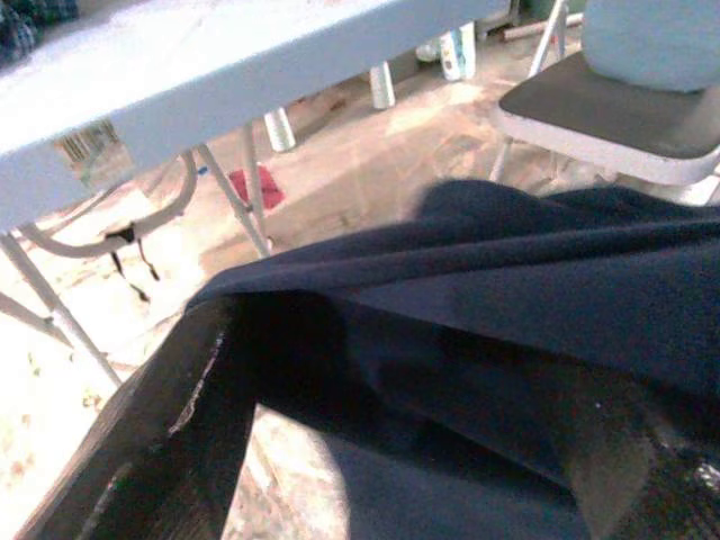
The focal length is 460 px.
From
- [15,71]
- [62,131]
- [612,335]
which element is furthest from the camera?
[15,71]

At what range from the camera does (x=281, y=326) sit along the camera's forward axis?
0.087 meters

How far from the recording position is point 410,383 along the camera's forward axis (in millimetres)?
99

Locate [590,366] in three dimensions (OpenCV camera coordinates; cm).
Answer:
(3.3, 1.4, 6.7)

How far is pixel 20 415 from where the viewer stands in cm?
99.1

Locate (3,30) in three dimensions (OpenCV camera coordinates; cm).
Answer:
(-29.1, -19.4, 36.7)

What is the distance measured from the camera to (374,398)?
0.100 m

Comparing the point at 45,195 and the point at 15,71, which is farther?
the point at 15,71

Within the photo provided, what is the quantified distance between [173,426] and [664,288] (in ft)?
0.223

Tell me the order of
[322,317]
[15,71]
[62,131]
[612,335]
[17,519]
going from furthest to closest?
[17,519], [15,71], [62,131], [322,317], [612,335]

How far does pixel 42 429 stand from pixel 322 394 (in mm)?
1140

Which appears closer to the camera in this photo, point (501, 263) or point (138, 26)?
point (501, 263)

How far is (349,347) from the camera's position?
0.314 feet

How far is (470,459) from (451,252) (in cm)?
5.0

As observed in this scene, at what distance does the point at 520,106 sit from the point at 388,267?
85.3 cm

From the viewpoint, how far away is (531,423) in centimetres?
8.9

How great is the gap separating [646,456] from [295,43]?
32.6 cm

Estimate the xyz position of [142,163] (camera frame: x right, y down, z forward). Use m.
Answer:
(-0.140, -0.067, 0.284)

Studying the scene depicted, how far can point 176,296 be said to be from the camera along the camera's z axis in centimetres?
117.2

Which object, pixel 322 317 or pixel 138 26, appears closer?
pixel 322 317

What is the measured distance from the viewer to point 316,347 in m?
0.093

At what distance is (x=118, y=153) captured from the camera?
274 millimetres

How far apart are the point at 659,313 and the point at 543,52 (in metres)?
1.025
